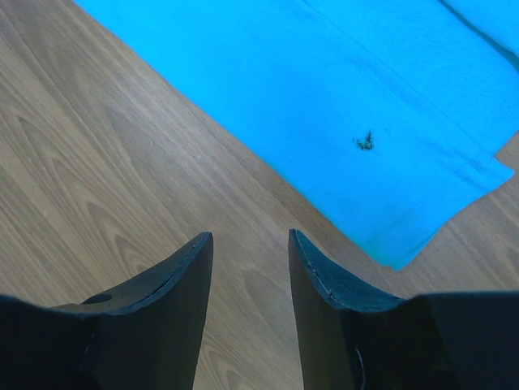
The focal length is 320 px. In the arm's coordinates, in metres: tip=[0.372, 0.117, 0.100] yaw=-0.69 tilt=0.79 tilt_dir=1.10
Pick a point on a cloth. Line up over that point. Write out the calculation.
Cloth: at (377, 103)
Spot straight below the gripper: (277, 214)
Offset right in the picture: about 0.063 m
Offset up in the picture: about 0.069 m
Picture right, in the arm's axes = (cos(yaw), sin(yaw)) = (cos(-0.69), sin(-0.69)) = (0.771, -0.637)
Picture up, in the arm's axes = (-sin(yaw), cos(yaw)) = (0.637, 0.771)
Move = offset right * picture right + offset up * picture up = 0.063 * (0.771, -0.637) + 0.069 * (0.637, 0.771) = (0.093, 0.013) m
Target = tip + move = (0.372, 0.117) + (0.093, 0.013) = (0.465, 0.130) m
Distance to move = sqrt(0.093^2 + 0.013^2) = 0.094 m
Lined up before moving (within 0.02 m)? 0.094 >= 0.02, so no
